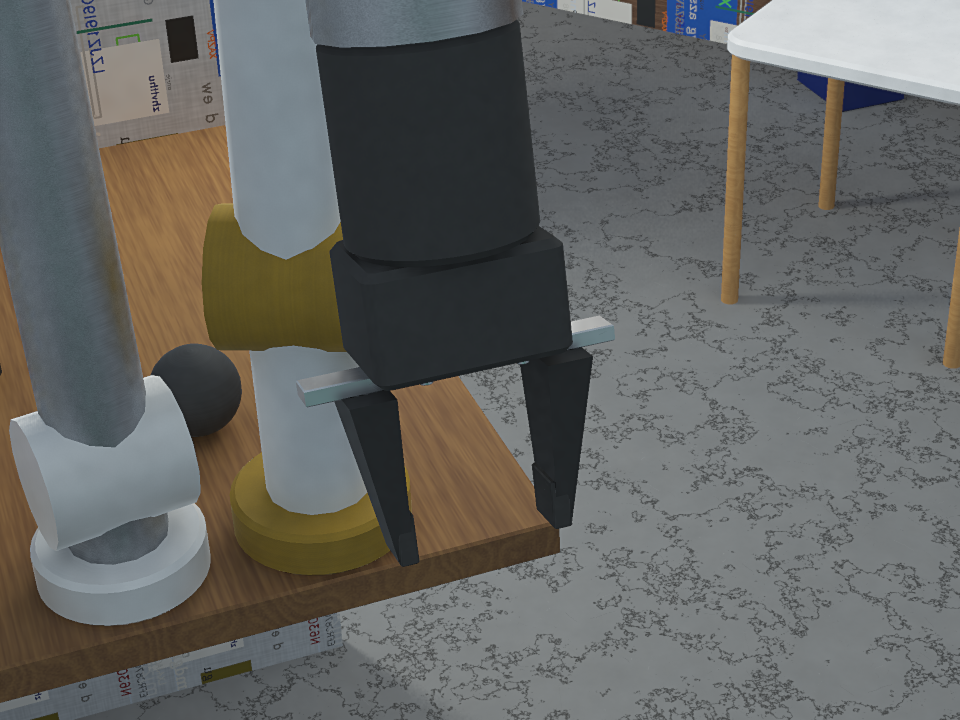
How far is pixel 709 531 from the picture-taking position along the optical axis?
7.902ft

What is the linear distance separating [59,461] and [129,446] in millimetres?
45

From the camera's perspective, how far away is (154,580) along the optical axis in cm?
116.2

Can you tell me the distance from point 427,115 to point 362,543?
68.4cm

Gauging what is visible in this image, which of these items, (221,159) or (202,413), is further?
(221,159)

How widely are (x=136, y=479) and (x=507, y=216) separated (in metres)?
0.621

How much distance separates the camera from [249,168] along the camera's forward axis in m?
1.086

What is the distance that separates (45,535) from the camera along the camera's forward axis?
45.92 inches

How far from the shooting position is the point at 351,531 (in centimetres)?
119.5

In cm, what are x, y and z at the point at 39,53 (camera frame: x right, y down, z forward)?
(-25.0, -17.4, 101.1)

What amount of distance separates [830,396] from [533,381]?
210.9cm

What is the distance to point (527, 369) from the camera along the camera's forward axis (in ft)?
2.067

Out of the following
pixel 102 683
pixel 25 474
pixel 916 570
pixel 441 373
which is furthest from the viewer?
pixel 916 570

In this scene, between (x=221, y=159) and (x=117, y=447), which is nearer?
(x=117, y=447)

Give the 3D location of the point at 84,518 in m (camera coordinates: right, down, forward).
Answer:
(-0.251, 0.100, 1.128)

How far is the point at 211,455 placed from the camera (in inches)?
52.51

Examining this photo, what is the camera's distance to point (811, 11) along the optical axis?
274.6 centimetres
